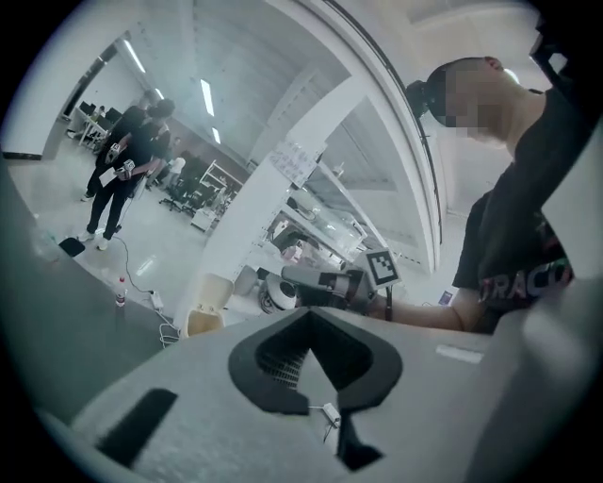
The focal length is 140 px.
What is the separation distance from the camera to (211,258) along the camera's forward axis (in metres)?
0.743

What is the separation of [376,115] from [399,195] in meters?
1.229

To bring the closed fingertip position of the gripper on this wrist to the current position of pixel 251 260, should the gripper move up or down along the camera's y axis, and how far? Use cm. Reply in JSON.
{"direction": "down", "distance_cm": 10.8}

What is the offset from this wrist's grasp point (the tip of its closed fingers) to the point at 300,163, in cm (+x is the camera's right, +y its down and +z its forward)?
(-4.2, -52.2, 72.7)

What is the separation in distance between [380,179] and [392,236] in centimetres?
180.5

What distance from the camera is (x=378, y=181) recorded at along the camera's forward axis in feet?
7.407

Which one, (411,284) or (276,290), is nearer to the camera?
(276,290)

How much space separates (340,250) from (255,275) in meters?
0.826

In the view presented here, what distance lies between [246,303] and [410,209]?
253.8 centimetres

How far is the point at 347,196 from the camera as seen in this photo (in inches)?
48.10

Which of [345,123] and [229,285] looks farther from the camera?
[345,123]

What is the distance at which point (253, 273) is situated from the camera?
1.221 meters

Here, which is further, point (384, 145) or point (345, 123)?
point (345, 123)

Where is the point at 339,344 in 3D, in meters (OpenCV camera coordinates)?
(0.020, 0.063, 0.071)

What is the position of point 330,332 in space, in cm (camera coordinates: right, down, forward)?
(1.6, 6.0, 8.0)

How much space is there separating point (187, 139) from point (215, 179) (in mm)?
1888

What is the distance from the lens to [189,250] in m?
2.265

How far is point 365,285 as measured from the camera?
0.679ft

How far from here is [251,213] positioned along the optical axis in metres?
0.793

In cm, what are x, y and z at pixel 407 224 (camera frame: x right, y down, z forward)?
(219.4, -28.0, 268.0)

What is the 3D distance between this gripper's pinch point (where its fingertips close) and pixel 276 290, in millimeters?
1205

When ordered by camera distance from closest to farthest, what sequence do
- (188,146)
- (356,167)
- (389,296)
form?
(389,296), (356,167), (188,146)

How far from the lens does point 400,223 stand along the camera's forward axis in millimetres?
2811

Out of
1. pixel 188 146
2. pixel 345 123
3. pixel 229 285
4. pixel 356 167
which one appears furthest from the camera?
pixel 188 146

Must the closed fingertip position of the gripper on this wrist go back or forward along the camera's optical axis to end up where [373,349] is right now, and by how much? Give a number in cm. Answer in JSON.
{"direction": "back", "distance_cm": 6.0}

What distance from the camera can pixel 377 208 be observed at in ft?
9.658

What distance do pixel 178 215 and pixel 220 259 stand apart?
3796mm
